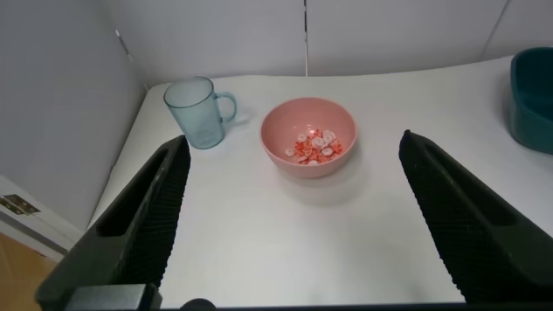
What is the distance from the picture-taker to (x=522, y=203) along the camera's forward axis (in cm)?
39.7

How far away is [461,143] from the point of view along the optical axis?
1.557 feet

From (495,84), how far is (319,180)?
0.425 meters

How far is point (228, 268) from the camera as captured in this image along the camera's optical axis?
37.8 centimetres

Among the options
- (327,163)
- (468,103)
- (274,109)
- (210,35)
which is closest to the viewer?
(327,163)

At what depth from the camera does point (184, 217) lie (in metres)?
0.436

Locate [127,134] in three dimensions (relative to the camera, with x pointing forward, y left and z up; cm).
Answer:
(58.2, 31.2, 4.3)

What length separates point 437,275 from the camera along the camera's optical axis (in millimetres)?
346

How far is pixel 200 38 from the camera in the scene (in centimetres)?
61.0

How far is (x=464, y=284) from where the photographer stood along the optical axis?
0.269ft

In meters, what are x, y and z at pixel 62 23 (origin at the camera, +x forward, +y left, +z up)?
(0.438, 0.341, 0.211)

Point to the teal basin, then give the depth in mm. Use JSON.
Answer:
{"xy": [535, 99], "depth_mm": 520}

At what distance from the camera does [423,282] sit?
34.2cm

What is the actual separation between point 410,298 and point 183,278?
28.5cm

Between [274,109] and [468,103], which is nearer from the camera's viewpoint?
[274,109]

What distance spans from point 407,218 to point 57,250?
21.88 inches

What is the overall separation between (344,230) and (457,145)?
0.825 feet

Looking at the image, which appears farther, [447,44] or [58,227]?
[447,44]
